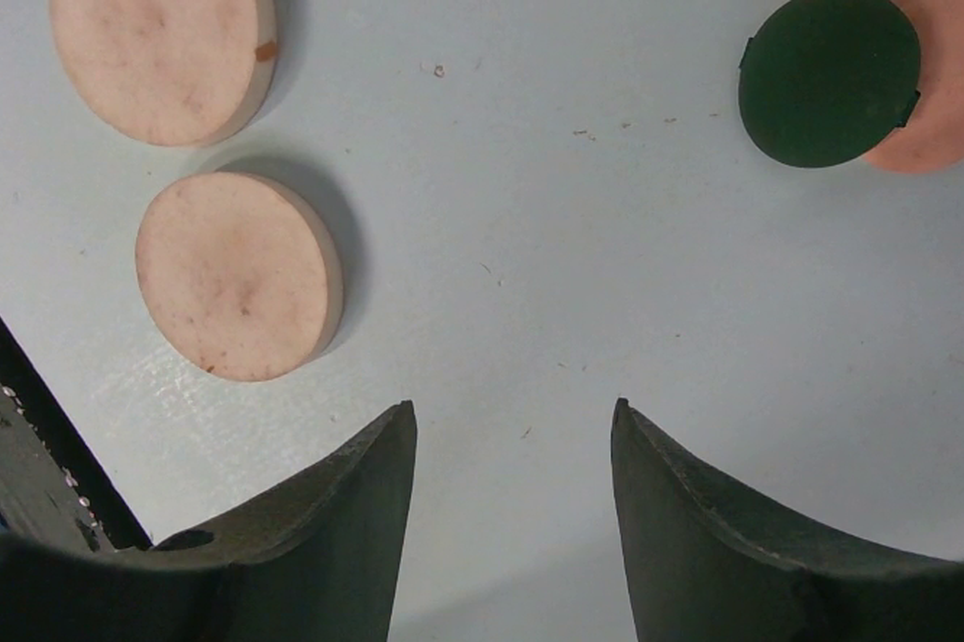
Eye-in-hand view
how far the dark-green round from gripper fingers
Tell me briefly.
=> I estimate 6 inches.
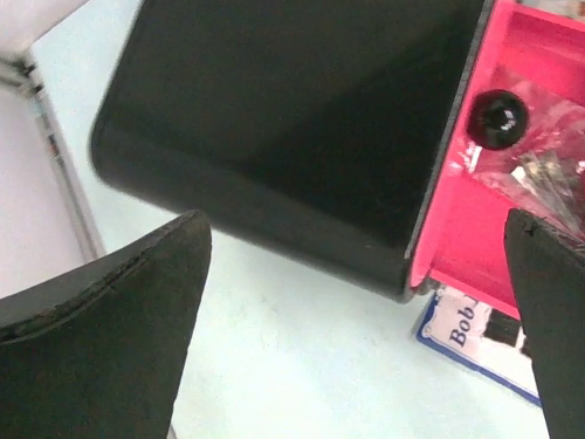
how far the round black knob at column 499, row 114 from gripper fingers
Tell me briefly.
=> I estimate 5 inches.
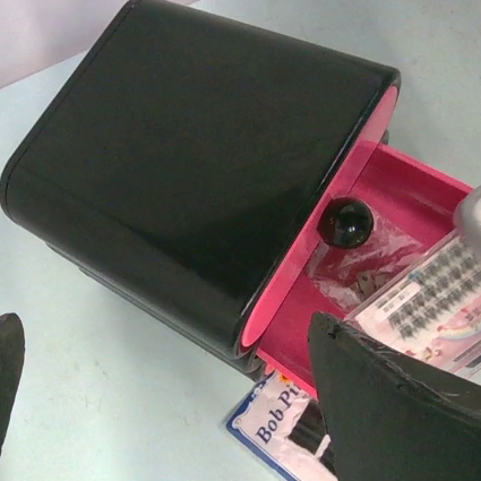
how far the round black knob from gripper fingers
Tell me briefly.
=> I estimate 6 inches.
